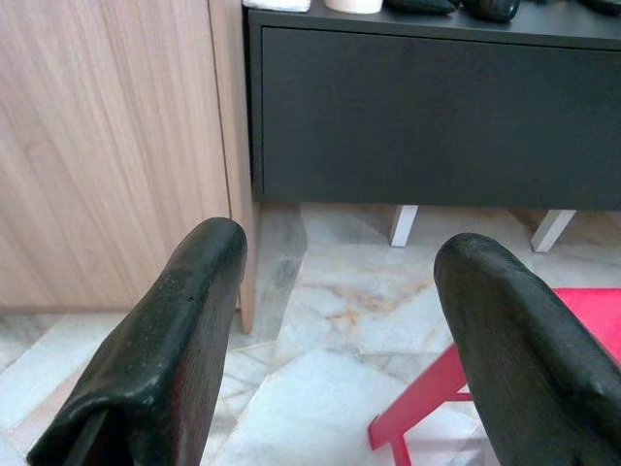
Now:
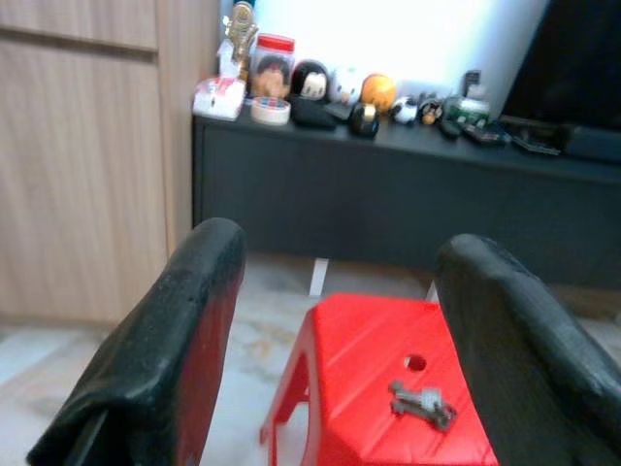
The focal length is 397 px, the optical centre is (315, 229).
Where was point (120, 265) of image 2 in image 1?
[169, 240]
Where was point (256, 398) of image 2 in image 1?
[355, 386]
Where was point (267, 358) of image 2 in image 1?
[357, 332]
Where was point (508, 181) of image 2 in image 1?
out of view
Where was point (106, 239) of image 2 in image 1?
[145, 208]
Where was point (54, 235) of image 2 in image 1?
[76, 209]
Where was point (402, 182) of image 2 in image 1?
[547, 88]
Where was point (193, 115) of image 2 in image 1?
[244, 7]
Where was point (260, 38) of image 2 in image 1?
out of view
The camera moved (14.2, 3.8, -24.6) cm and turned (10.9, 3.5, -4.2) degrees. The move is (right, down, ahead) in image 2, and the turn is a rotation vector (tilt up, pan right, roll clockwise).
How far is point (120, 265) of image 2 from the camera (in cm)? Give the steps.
Same point in image 1: (169, 240)
Lens distortion: small
Corrected for the turn = (169, 240) rotated by (-10.9, -3.5, 4.2) degrees = (134, 306)
Disparity in y = 306 - 265 = 41 px
Pixels from centre = 306 - 229 = 77 px
Depth = (focal length × move down - pixels from centre × move ahead) / disparity = (397 × 3.8 - 77 × (-24.6)) / 41 = (1508.6 - (-1894.2)) / 41 = 3402.8 / 41 = 83.0 cm
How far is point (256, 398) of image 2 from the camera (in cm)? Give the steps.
Same point in image 1: (355, 386)
Lens distortion: small
Corrected for the turn = (355, 386) rotated by (-10.9, -3.5, 4.2) degrees = (318, 483)
Disparity in y = 483 - 398 = 85 px
Pixels from centre = 483 - 229 = 254 px
Depth = (focal length × move down - pixels from centre × move ahead) / disparity = (397 × 3.8 - 254 × (-24.6)) / 85 = (1508.6 - (-6248.4)) / 85 = 7757 / 85 = 91.3 cm
